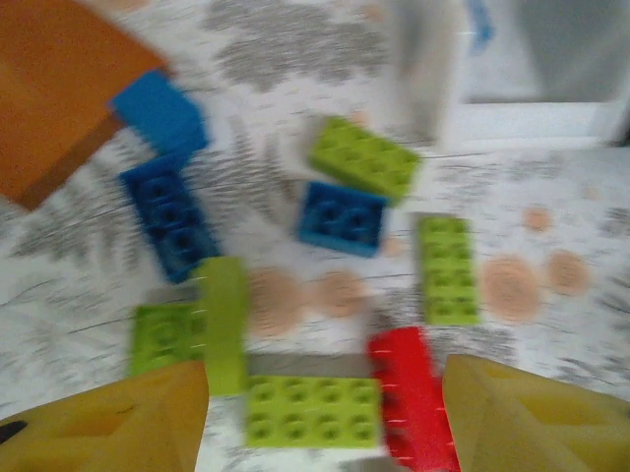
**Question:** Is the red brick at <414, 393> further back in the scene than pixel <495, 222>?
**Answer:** nope

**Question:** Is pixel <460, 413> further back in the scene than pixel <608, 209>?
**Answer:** nope

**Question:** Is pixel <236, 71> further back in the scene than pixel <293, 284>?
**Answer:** yep

